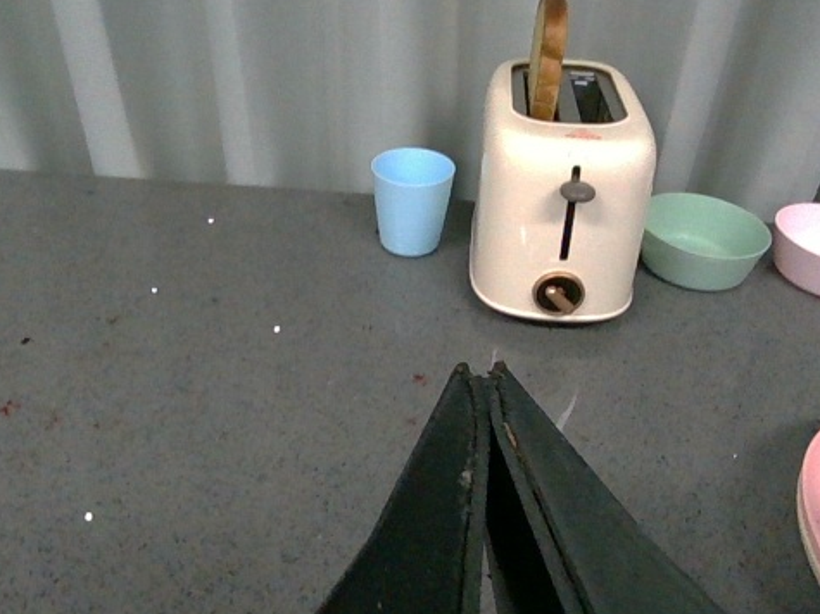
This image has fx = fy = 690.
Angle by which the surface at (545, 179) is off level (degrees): 82 degrees
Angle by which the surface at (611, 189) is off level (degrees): 83 degrees
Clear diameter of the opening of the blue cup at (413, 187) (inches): 2.8 inches
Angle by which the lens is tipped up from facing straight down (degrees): 54 degrees
